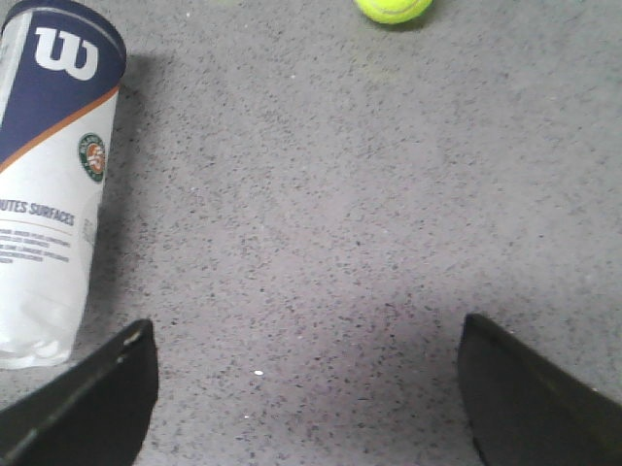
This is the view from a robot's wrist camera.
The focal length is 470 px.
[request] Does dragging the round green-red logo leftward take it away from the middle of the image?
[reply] yes
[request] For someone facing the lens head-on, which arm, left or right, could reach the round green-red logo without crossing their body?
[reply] right
